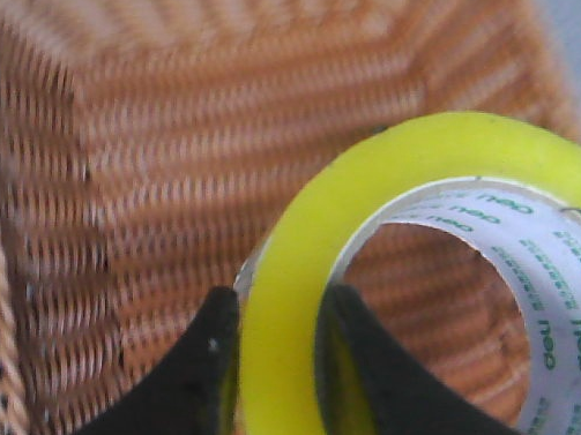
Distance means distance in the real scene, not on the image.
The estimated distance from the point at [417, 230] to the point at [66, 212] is 160 millimeters.
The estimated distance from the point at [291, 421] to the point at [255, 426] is 43 millimeters.
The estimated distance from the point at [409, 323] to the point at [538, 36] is 137 millimeters.
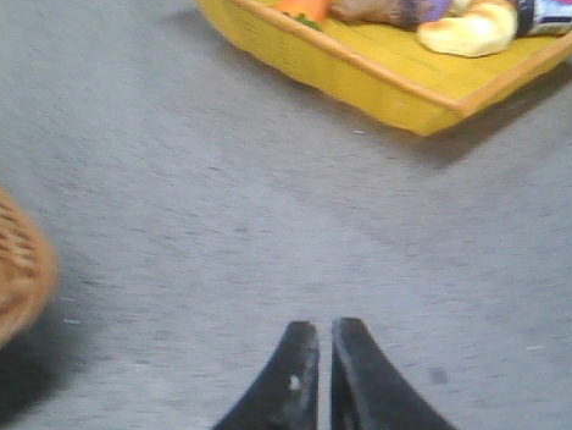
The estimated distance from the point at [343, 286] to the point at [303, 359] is 229 millimeters.
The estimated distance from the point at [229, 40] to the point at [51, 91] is 146 millimeters.
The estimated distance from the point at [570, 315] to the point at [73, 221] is 275 millimeters.
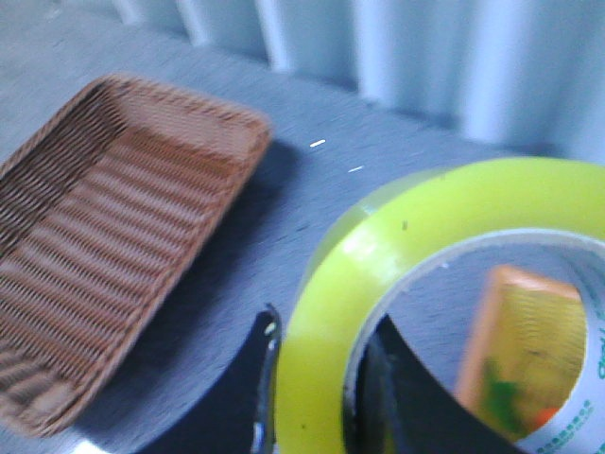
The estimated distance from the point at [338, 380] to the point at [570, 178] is 57 millimeters.
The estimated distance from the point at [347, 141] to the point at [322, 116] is 51 millimeters.
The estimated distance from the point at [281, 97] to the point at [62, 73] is 331 millimeters.
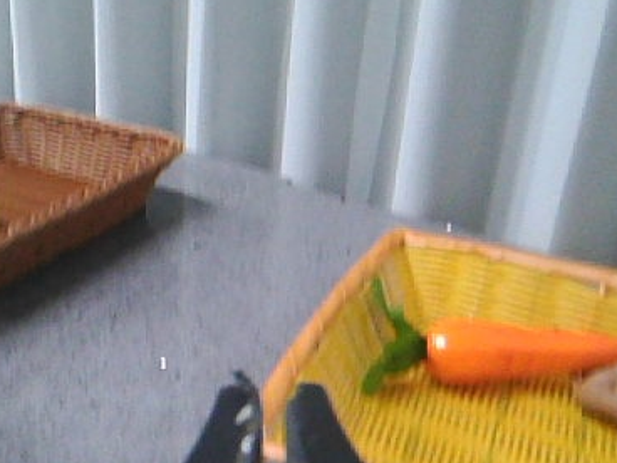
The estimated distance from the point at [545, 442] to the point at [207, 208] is 407 millimeters.
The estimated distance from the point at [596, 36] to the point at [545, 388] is 314 millimeters.
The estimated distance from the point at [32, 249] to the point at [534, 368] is 366 millimeters.
